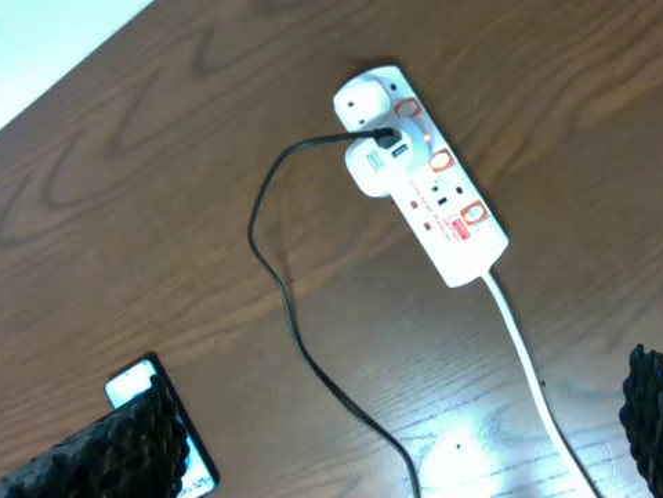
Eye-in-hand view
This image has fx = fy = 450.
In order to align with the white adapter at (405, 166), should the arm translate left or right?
Right
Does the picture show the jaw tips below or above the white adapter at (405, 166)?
Below
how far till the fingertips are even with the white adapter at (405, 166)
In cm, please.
28.4 cm
